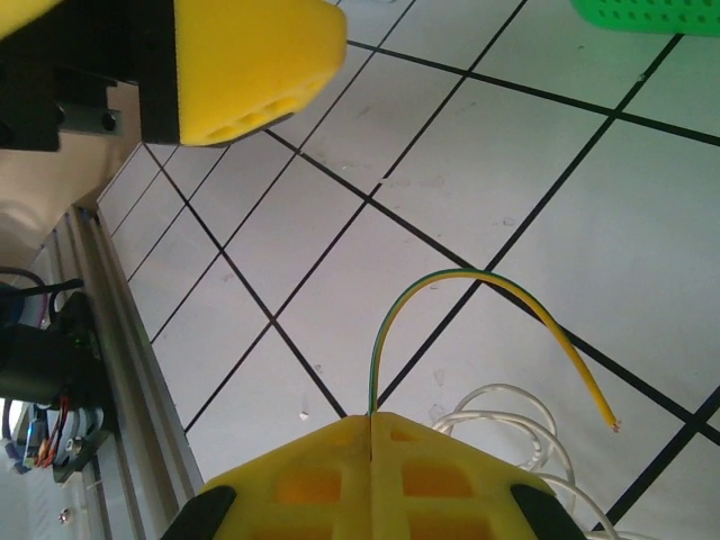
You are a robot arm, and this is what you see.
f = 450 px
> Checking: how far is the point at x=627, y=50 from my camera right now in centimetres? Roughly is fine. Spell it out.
twenty-two centimetres
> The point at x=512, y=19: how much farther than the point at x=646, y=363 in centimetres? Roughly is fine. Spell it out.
eleven centimetres
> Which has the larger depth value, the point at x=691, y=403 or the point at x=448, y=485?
the point at x=691, y=403
